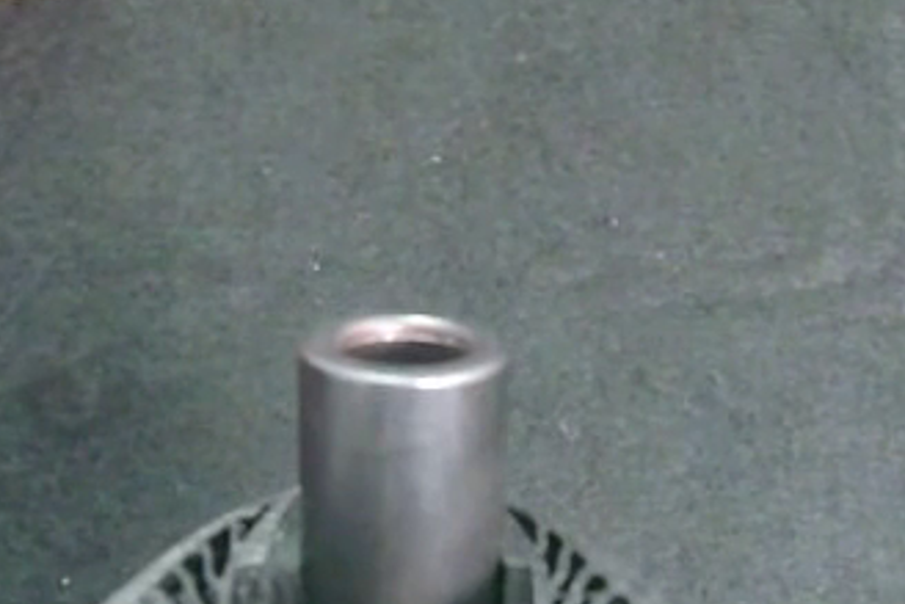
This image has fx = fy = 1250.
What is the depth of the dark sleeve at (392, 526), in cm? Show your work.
Real size ≈ 1.8 cm
Edges: (304, 526), (498, 526)
Apparent size = 498 - 304 = 194 px
Depth = focal length × real size / apparent size = 1250 × 1.8 / 194 = 11.6 cm
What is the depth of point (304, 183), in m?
0.216
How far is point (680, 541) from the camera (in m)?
0.201
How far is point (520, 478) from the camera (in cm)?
20.3
